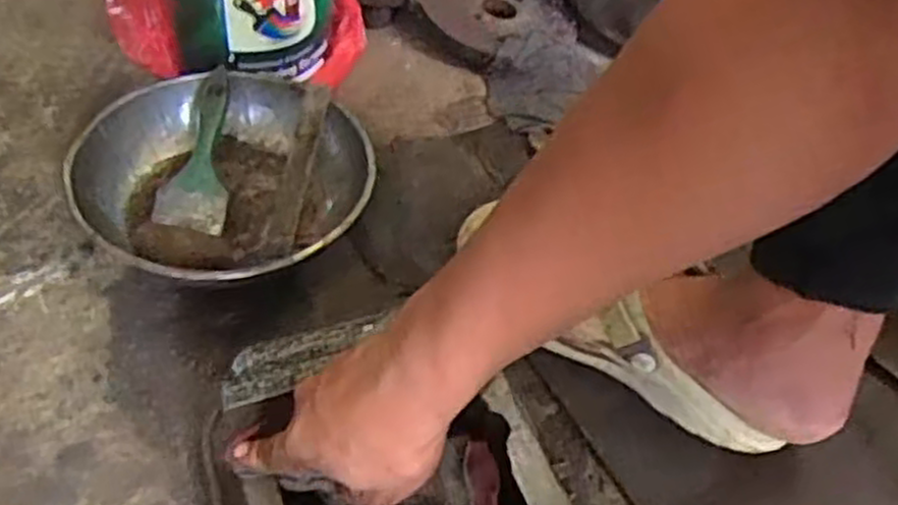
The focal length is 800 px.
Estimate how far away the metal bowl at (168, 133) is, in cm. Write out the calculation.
Endpoints: (62, 180), (376, 180)
Physical span ≈ 27.1 cm
Apparent span = 376 − 62 = 314 px
Depth = focal length × physical span ÷ apparent span = 800 × 27.1 ÷ 314 = 69.0 cm
